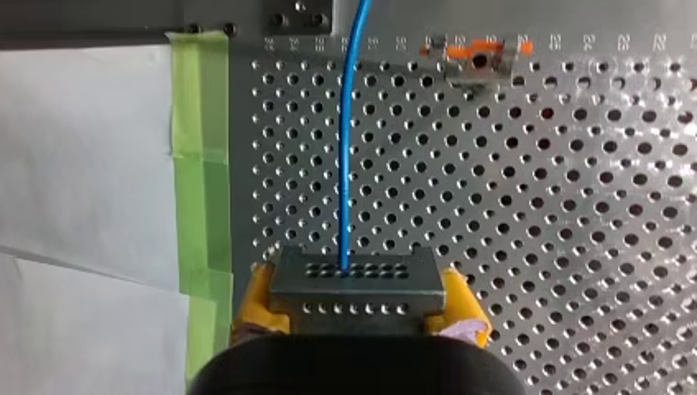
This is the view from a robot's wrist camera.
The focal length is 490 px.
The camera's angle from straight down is 19 degrees.
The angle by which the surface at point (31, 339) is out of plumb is 83 degrees.
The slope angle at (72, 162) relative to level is 2 degrees.
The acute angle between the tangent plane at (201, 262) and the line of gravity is 90 degrees.
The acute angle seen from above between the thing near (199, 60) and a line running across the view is 88 degrees.
